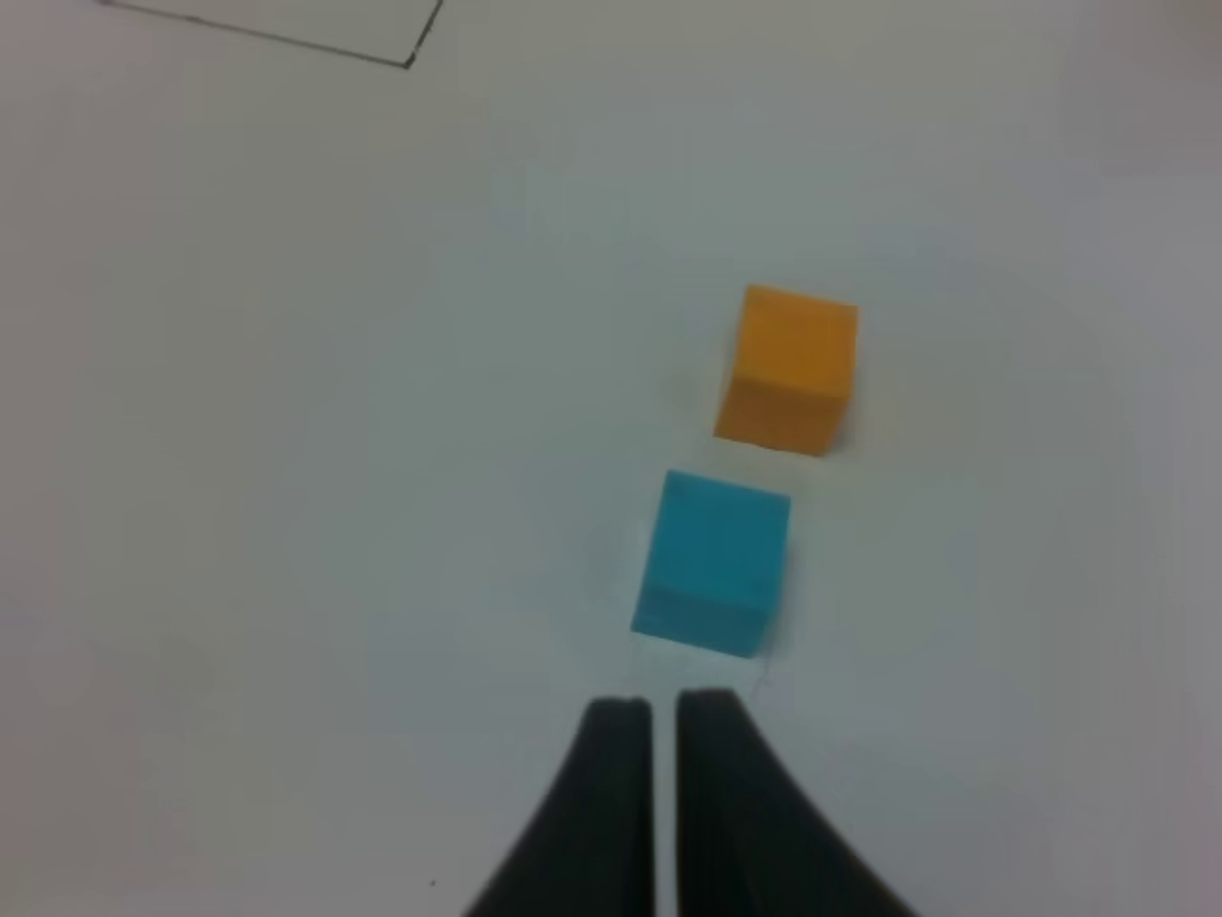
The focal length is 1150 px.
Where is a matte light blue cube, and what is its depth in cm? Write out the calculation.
Position in the image: (711, 558)
Opposite edges: (698, 646), (735, 484)
Span in pixels = √((735 - 698)² + (646 - 484)²) = 166 px
True span ≈ 5.3 cm
Distance = focal length × true span / span in pixels = 1150 × 5.3 / 166 = 36.7 cm
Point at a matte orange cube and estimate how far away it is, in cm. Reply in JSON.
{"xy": [787, 369], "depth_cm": 38.4}
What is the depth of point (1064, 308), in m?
0.47
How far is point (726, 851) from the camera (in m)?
0.09
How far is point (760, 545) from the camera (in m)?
0.35
